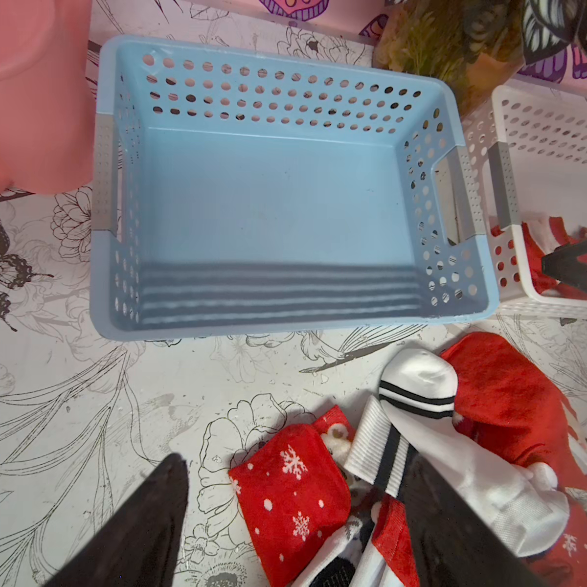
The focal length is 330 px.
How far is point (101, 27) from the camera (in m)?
0.331
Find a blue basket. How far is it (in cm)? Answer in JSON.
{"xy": [270, 214], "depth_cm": 32.3}
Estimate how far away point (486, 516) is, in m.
0.223
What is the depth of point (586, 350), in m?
0.386
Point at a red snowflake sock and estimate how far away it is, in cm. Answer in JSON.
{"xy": [292, 492], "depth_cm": 24.9}
